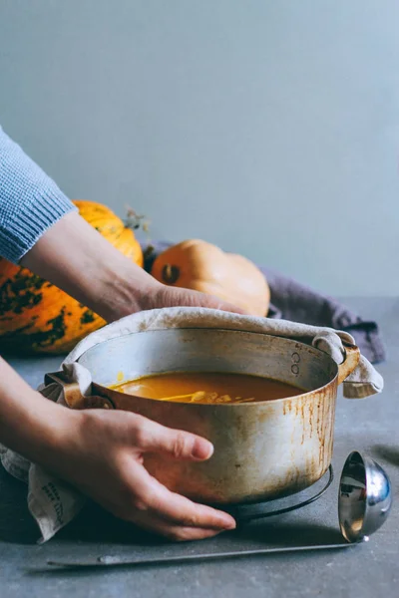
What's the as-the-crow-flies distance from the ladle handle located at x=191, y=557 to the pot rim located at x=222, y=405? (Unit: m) It comes to 0.13 m.
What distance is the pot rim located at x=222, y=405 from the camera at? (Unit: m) The pot rim located at x=222, y=405 sits about 0.87 m away.
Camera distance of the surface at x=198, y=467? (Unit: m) That's 0.89 m.
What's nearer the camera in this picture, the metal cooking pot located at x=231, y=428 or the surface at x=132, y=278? It looks like the metal cooking pot located at x=231, y=428 is nearer.
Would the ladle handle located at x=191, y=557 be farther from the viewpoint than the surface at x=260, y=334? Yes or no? No
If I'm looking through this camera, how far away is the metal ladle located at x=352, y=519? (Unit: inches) Maybe 36 in.
